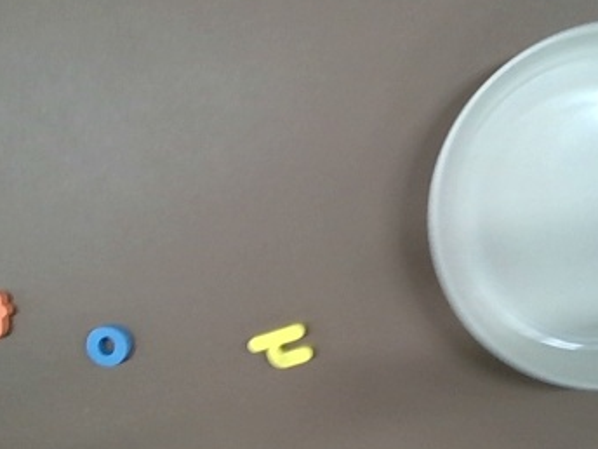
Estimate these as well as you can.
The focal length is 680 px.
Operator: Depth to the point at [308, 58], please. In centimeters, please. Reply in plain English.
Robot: It's 38.5 cm away.
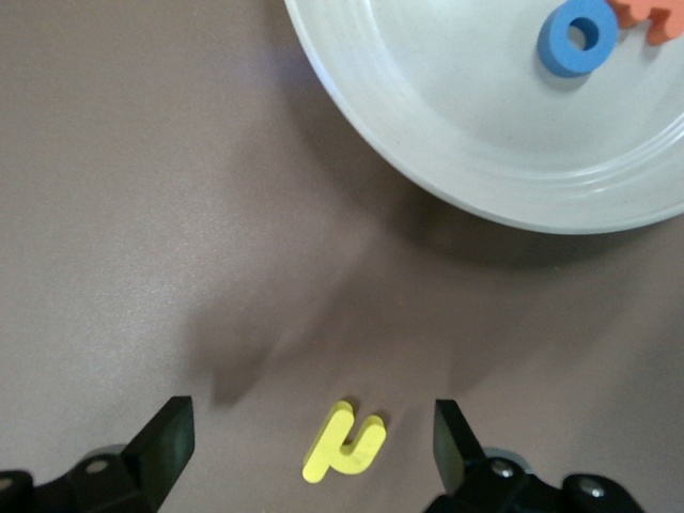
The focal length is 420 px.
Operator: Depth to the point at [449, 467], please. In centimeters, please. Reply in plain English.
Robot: It's 12.6 cm away.
